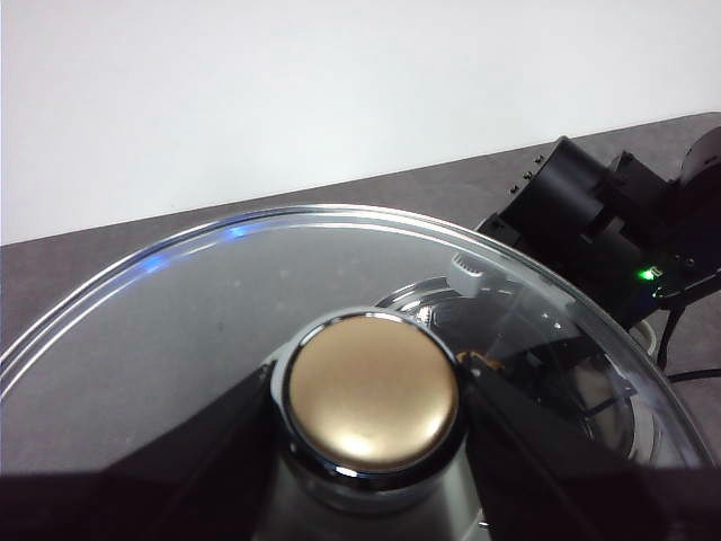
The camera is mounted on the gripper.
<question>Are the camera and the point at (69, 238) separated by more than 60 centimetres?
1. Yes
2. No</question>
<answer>1</answer>
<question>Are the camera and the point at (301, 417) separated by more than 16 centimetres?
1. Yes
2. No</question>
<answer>2</answer>
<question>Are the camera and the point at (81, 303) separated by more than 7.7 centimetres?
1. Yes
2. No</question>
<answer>1</answer>
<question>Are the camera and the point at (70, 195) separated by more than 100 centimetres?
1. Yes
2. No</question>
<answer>2</answer>
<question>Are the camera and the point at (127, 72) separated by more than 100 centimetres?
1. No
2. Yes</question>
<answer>1</answer>
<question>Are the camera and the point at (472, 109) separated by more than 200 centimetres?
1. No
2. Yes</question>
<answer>1</answer>
